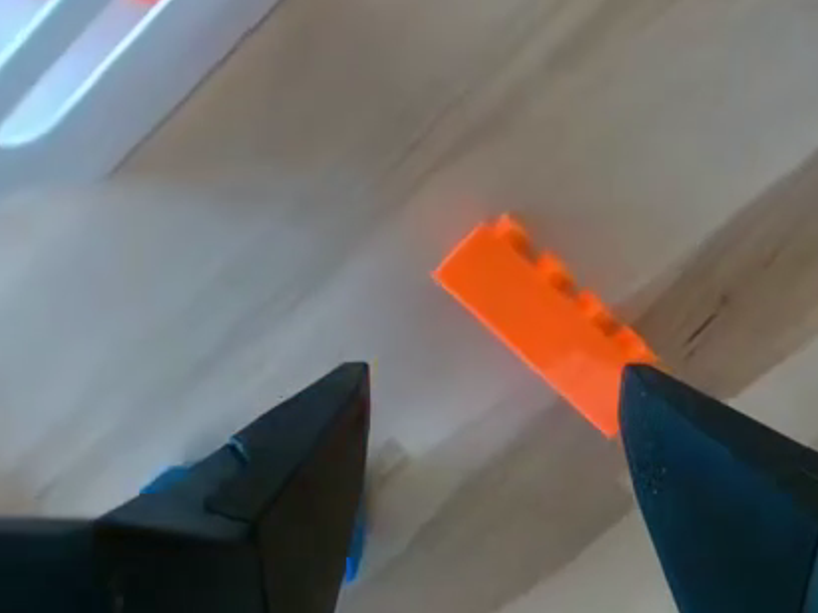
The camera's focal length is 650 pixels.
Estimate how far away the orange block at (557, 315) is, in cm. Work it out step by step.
True size ≈ 2.5 cm
Edges: (520, 357), (583, 288)
Size in pixels = √((583 - 520)² + (357 - 288)²) = 93 px
Distance from the camera = focal length × true size / size in pixels = 650 × 2.5 / 93 = 17.5 cm
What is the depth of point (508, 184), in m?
0.193
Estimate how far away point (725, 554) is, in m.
0.077
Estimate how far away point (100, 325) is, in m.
0.213
